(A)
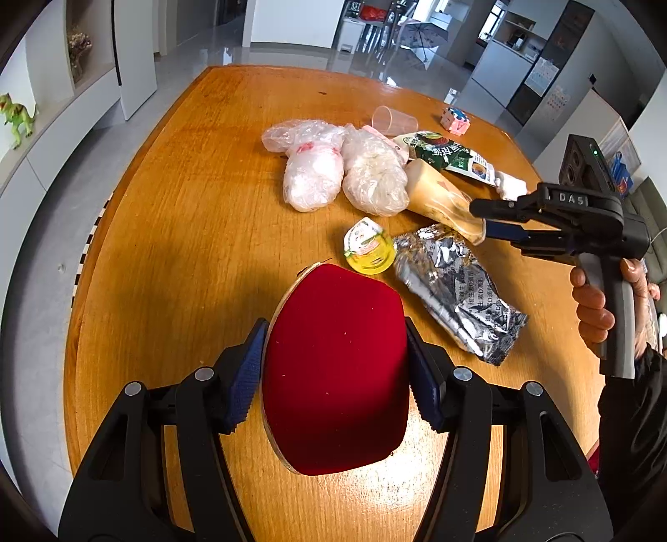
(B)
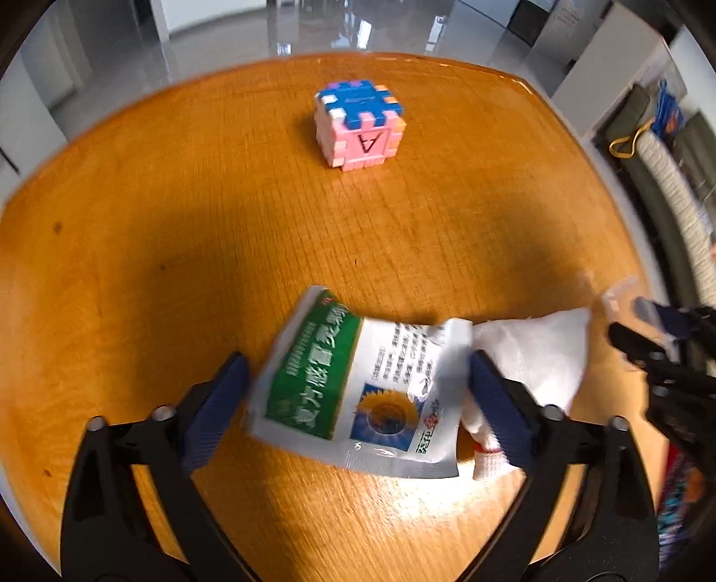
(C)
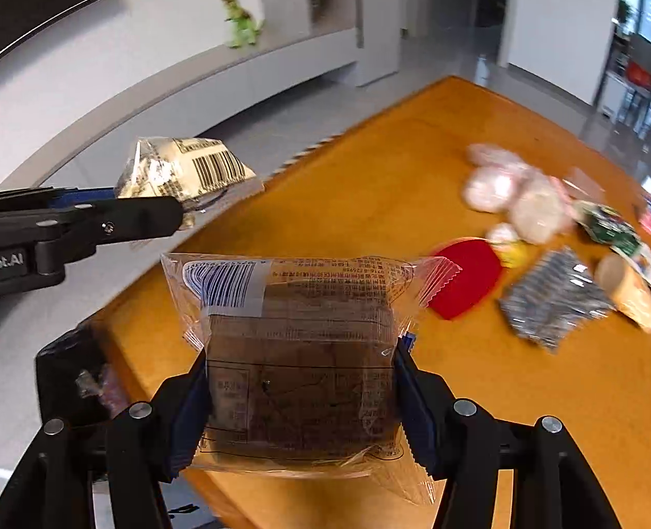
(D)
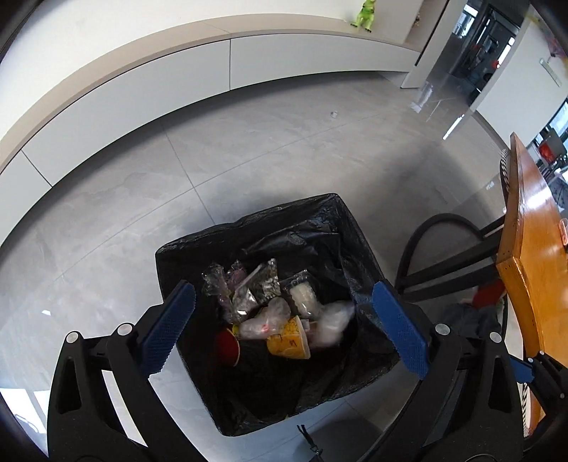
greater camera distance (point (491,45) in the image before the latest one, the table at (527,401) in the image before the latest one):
Point (491,45) in the image before the latest one
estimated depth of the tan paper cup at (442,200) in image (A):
0.211 m
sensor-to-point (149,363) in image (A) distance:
0.130 m
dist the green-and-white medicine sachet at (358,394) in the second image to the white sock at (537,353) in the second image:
0.081 m
